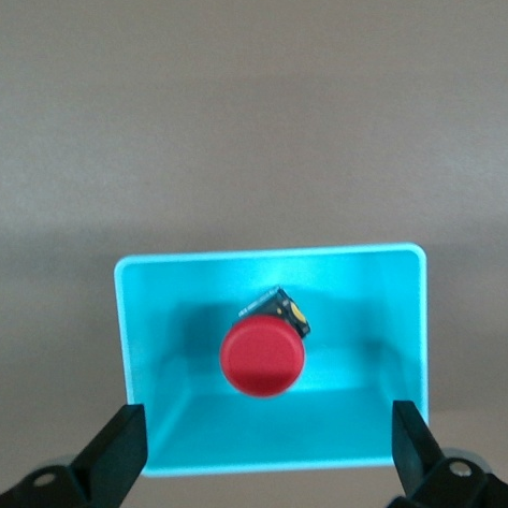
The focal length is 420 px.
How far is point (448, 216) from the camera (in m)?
0.261
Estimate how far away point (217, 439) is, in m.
0.226
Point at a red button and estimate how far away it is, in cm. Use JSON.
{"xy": [262, 351], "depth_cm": 18.8}
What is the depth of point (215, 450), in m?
0.217
